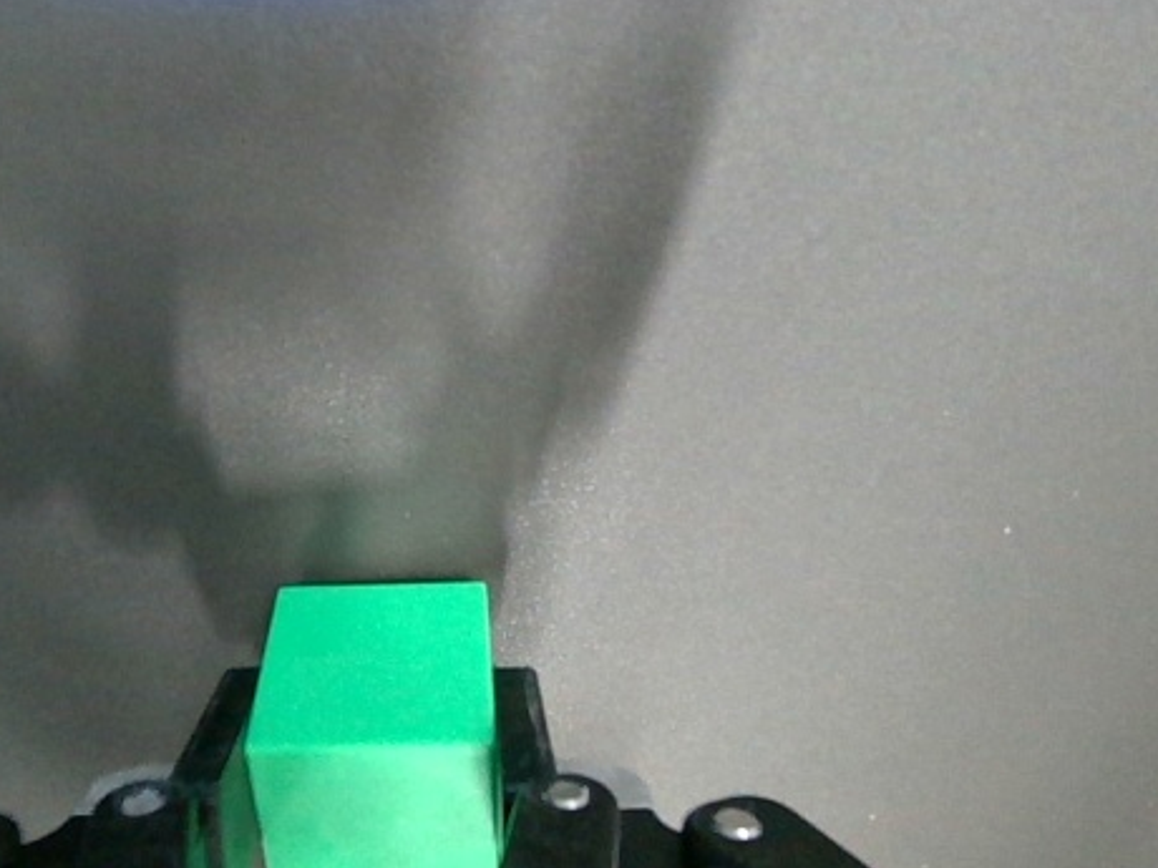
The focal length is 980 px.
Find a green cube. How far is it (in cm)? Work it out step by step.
Location: (371, 740)
Endpoints: (247, 746), (494, 739)
Size in pixels = sqrt((494 - 247)^2 + (746 - 739)^2) = 247 px
Real size ≈ 3.4 cm
Depth = focal length * real size / size in pixels = 980 * 3.4 / 247 = 13.5 cm
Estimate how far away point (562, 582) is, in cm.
17.3
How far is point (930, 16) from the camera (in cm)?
13.3
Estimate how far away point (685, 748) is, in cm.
19.5
